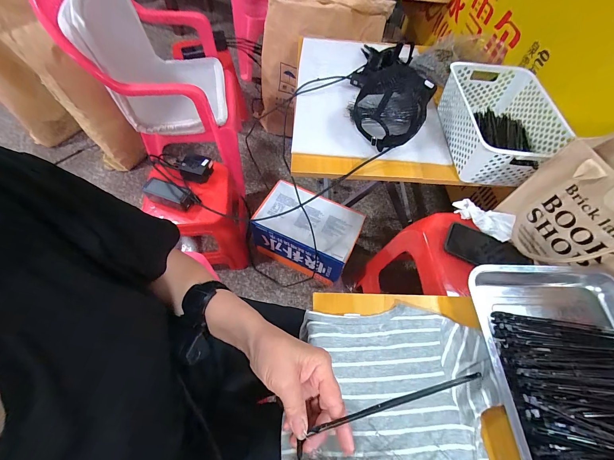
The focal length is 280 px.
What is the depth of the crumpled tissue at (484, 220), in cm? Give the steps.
Edges: (452, 205), (513, 227)
Physical size ≈ 14.0 cm
Apparent size = √((513 − 452)² + (227 − 205)²) = 65 px
Distance = focal length × physical size / apparent size = 280 × 14.0 / 65 = 60.3 cm
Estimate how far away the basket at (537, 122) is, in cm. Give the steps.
Edges: (443, 132), (574, 133)
Physical size ≈ 30.7 cm
Apparent size = √((574 − 443)² + (133 − 132)²) = 131 px
Distance = focal length × physical size / apparent size = 280 × 30.7 / 131 = 65.6 cm
